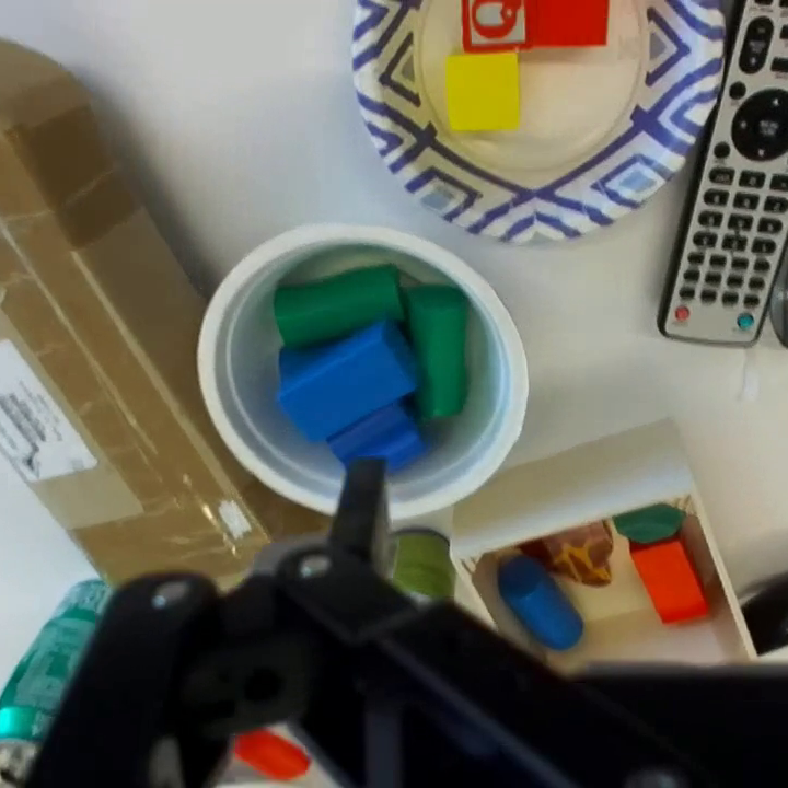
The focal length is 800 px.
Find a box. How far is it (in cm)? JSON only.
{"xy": [581, 483], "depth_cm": 41.1}
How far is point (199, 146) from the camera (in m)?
0.38
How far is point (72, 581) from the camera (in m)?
0.53
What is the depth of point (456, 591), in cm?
46.1
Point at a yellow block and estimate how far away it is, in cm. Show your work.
Location: (484, 92)
Opposite edges: (445, 94), (519, 92)
Size in pixels = sqrt((519 - 445)**2 + (94 - 92)**2) = 74 px
Physical size ~ 3.2 cm
Distance from the camera = focal length * physical size / size in pixels = 800 * 3.2 / 74 = 34.6 cm
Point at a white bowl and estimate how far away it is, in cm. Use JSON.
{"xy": [500, 439], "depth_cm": 36.7}
